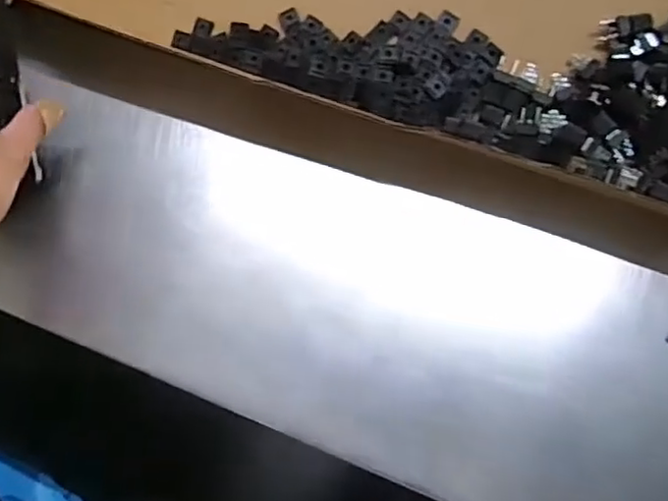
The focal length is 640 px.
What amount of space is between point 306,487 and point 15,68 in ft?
1.466

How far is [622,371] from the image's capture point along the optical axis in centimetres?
40.4

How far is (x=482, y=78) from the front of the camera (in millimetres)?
427

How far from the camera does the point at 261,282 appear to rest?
1.406ft

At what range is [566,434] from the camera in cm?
40.0

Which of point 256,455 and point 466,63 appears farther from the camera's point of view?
point 256,455

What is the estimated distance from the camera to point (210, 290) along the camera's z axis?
0.431m

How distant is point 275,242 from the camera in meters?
0.433

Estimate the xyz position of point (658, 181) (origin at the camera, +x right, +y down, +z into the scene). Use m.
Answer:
(0.201, -0.043, 0.404)

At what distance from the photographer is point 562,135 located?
16.44 inches

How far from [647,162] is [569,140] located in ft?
0.170

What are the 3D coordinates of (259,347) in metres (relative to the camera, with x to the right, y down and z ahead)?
(-0.049, 0.063, 0.422)

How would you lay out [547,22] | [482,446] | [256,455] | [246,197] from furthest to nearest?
[256,455] > [547,22] > [246,197] > [482,446]

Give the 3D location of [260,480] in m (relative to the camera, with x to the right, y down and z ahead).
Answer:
(-0.074, 0.228, 0.640)

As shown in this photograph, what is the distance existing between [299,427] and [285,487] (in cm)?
25.1

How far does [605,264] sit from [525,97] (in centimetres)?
12.1

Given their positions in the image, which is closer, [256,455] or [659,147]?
[659,147]

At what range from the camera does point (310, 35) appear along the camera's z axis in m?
0.436

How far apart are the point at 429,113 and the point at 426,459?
22.2cm

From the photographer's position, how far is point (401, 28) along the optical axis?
432 millimetres

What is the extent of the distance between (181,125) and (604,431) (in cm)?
33.6

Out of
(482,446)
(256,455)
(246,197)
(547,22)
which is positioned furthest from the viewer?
(256,455)
